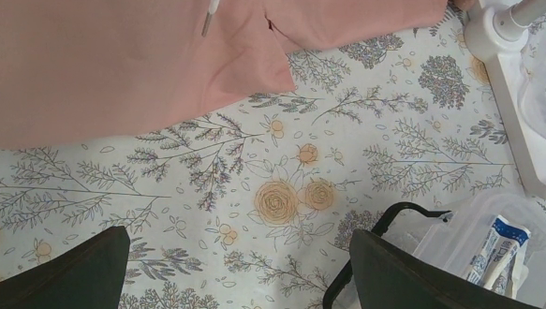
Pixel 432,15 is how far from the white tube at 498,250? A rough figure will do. 28 cm
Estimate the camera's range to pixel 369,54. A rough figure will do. 43 cm
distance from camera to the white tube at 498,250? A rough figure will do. 25 cm
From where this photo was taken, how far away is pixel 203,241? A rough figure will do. 33 cm
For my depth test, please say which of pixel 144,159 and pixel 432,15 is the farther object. pixel 432,15
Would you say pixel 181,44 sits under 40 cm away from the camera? yes
